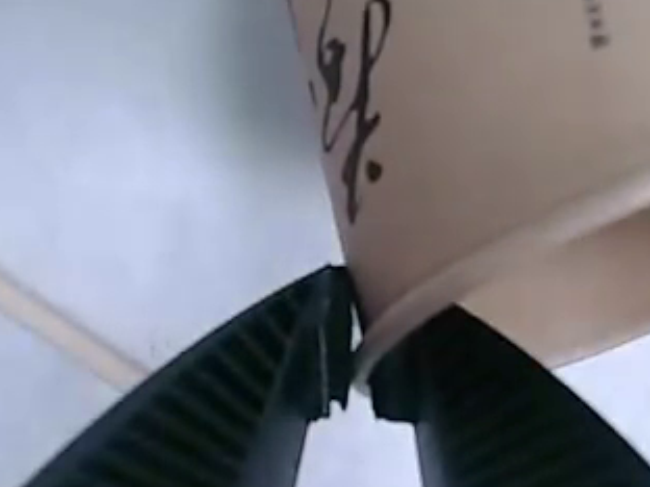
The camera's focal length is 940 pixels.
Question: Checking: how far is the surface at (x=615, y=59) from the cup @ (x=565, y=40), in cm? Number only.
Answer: 0.6

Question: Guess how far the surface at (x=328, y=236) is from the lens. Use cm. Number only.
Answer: 20.9

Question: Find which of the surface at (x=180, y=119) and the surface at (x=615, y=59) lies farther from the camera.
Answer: surface at (x=180, y=119)

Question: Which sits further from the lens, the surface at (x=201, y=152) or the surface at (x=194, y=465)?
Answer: surface at (x=201, y=152)

